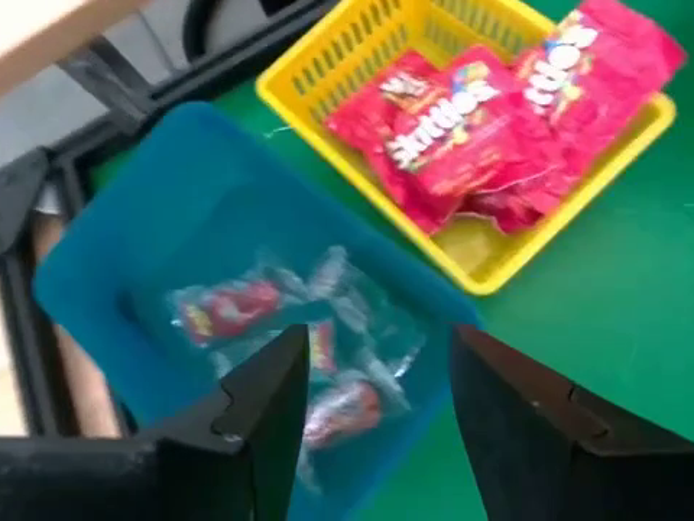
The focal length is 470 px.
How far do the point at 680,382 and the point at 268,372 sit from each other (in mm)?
224

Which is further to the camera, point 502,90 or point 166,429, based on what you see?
point 502,90

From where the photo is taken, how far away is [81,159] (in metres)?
0.301

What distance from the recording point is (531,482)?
0.069 meters

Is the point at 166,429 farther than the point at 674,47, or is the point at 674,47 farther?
the point at 674,47

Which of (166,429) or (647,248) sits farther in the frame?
(647,248)

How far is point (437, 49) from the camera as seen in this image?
28.0 cm

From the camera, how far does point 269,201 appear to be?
279mm

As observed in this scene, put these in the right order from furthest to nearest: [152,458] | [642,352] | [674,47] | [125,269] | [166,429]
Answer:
[125,269], [642,352], [674,47], [166,429], [152,458]

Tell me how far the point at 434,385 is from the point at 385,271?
0.064m

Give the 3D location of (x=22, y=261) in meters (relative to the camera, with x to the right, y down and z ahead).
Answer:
(-0.213, 0.000, 0.291)

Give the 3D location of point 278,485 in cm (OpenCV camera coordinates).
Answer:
(-1.1, 3.7, 7.5)

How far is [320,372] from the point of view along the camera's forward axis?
236 millimetres

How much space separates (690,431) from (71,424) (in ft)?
1.066

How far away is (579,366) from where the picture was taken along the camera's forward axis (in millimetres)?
233

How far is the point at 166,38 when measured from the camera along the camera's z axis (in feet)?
4.636

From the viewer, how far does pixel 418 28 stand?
0.275 m

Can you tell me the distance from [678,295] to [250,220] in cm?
22.6

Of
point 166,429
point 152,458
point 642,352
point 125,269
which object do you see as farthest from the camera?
point 125,269

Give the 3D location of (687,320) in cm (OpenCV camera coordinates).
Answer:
(16.1, 2.8, 22.9)

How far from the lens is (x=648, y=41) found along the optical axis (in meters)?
0.195

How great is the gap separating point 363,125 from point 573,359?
164 mm

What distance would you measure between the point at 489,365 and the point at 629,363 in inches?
7.31
